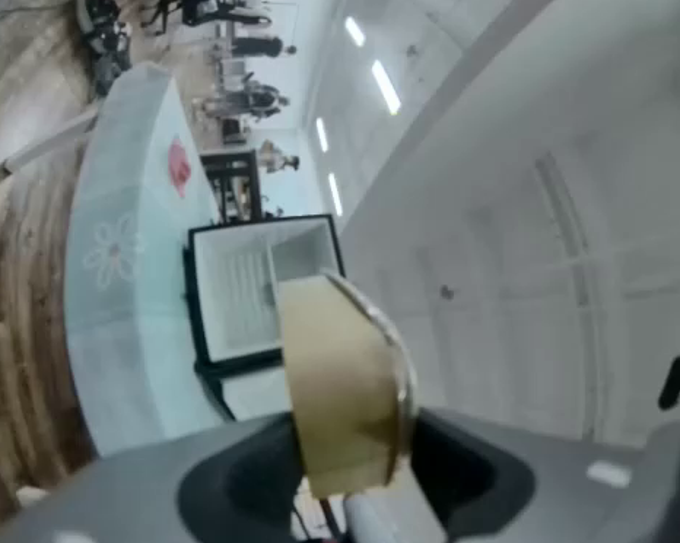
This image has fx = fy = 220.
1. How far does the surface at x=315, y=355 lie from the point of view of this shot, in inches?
Roughly 3.3 inches from the viewpoint.
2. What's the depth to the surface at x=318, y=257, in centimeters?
Its depth is about 82.0 centimeters.
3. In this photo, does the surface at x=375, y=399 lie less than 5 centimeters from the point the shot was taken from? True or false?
false
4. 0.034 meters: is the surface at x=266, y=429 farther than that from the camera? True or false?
true
